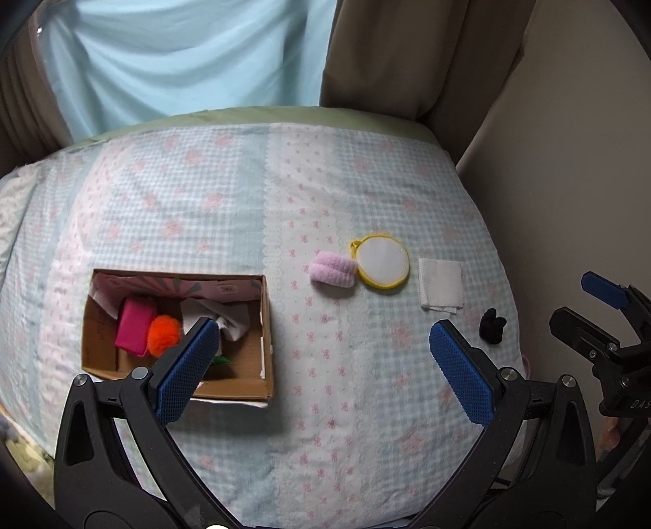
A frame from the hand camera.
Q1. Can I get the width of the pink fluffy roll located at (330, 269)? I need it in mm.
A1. around 51 millimeters

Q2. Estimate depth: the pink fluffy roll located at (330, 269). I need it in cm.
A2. around 41.0 centimeters

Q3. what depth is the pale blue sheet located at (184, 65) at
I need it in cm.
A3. around 54.7 centimeters

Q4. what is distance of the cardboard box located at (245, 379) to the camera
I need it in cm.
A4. around 32.9 centimeters

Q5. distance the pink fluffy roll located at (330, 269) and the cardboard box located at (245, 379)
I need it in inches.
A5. around 8.8 inches

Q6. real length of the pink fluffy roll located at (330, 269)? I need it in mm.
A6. around 75 millimeters

